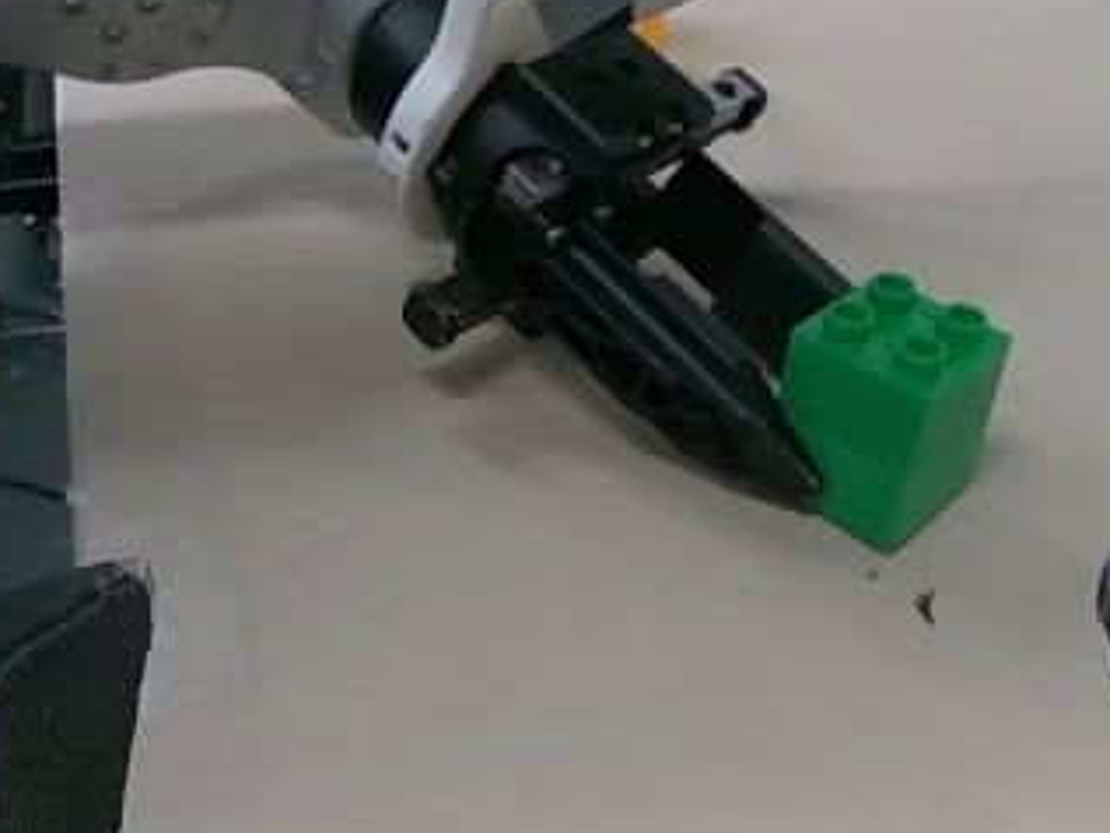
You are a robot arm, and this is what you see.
> What width must the gripper clear to close on the green cube near <891, 376>? Measure in centimetres.
4.1 cm
